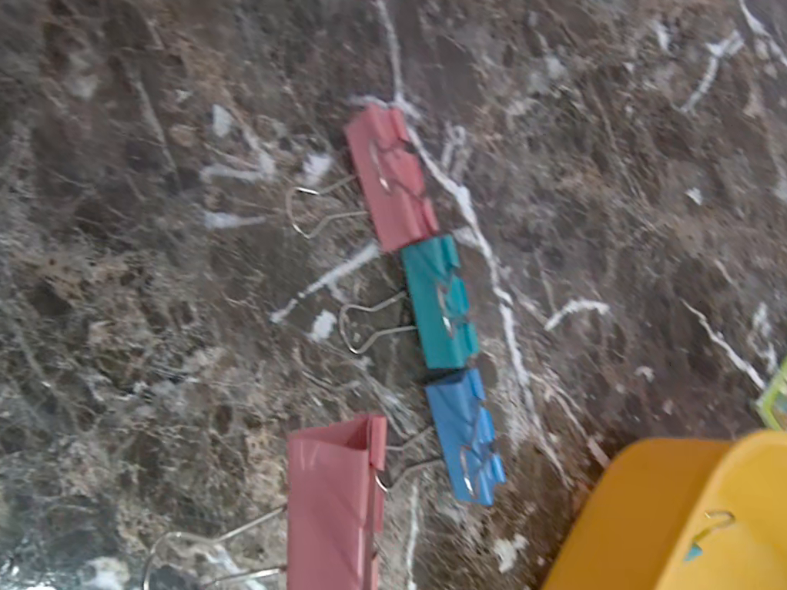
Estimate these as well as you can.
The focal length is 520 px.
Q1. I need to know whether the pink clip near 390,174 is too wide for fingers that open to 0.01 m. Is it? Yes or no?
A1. Yes.

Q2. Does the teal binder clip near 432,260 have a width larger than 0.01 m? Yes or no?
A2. Yes.

